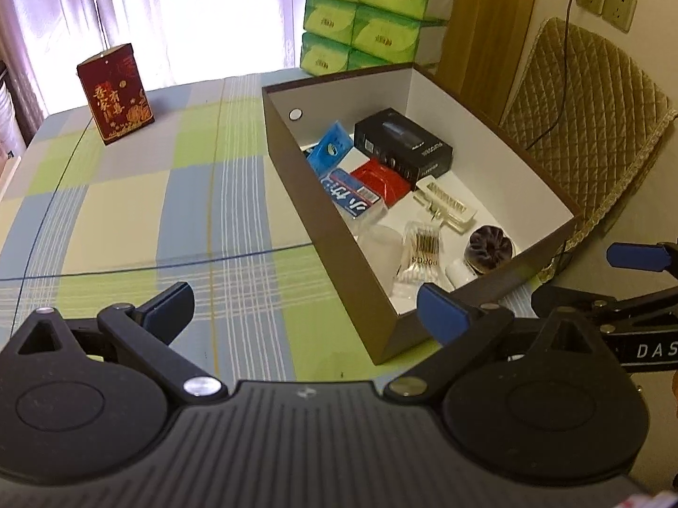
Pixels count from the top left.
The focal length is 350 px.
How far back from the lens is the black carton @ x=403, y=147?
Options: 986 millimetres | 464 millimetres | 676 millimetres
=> 464 millimetres
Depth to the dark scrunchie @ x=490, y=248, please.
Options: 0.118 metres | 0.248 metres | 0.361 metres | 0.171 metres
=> 0.361 metres
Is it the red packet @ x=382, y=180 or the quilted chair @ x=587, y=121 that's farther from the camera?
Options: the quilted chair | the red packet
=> the quilted chair
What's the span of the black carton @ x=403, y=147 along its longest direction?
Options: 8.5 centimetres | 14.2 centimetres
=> 14.2 centimetres
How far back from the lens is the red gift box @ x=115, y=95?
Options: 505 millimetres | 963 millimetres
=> 505 millimetres
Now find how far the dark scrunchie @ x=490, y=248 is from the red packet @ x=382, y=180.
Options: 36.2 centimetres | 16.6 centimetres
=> 16.6 centimetres
